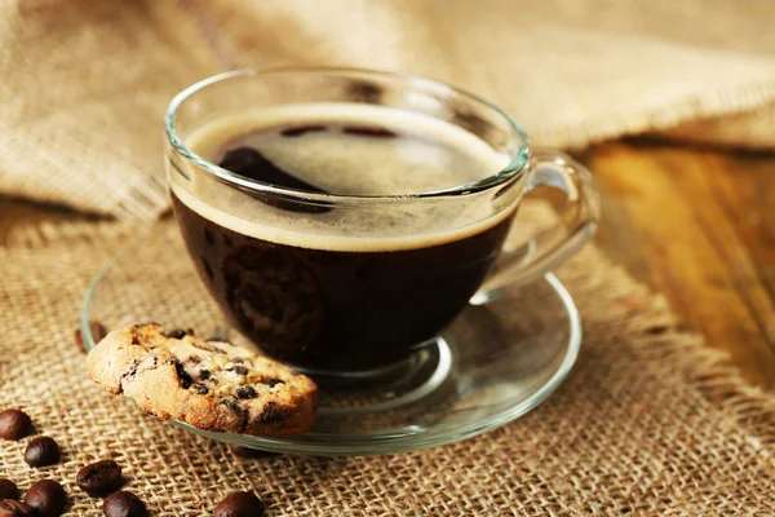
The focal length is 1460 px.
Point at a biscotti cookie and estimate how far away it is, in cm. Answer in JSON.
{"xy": [203, 380], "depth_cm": 36.7}
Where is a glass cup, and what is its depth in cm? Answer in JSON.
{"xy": [359, 242], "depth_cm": 36.9}
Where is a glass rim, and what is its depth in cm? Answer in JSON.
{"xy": [342, 198], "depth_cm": 36.2}
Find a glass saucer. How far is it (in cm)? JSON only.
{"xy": [410, 397], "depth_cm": 40.5}
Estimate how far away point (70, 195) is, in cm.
51.1
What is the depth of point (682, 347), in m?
0.46
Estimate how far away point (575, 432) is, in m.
0.41
